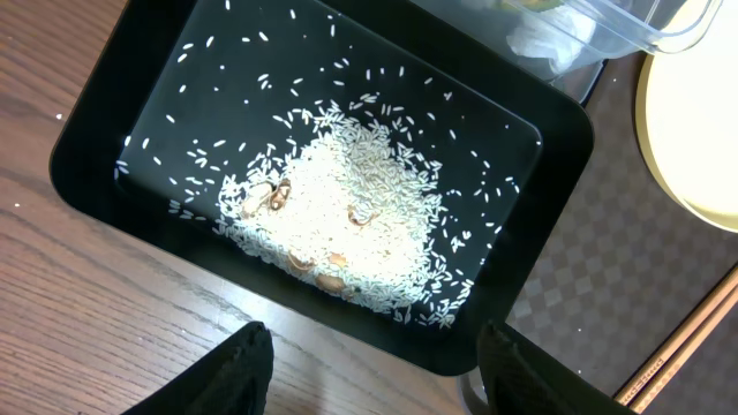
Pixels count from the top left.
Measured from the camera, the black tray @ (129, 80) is 218 mm away.
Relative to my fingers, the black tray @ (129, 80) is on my left.
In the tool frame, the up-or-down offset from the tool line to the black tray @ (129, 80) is 44 mm up.
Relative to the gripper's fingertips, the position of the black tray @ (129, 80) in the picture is higher.
